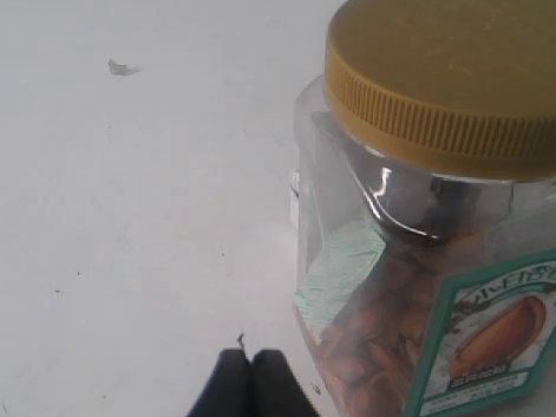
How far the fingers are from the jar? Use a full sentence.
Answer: The distance separating the jar from the fingertips is 7.8 cm.
